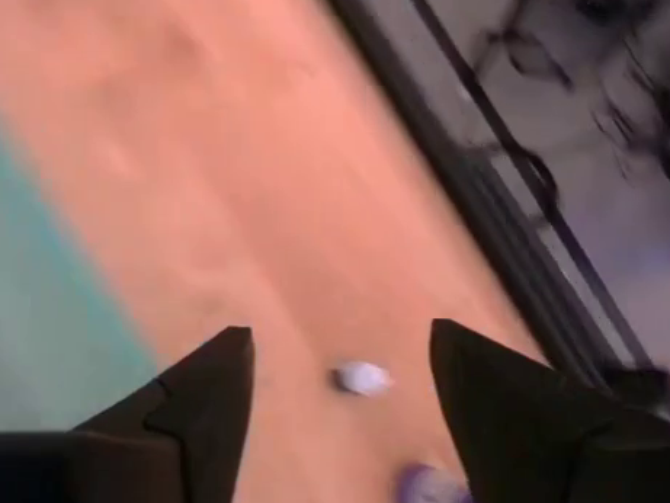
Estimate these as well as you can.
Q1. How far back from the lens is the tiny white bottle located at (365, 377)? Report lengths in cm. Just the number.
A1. 27.3

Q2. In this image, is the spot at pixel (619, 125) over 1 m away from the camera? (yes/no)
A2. yes

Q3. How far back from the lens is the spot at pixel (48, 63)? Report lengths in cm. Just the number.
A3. 25.9

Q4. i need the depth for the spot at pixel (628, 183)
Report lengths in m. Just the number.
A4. 1.879

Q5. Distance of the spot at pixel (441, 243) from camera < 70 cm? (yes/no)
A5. yes

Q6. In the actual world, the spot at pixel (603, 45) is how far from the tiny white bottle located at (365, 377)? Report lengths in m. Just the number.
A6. 2.270

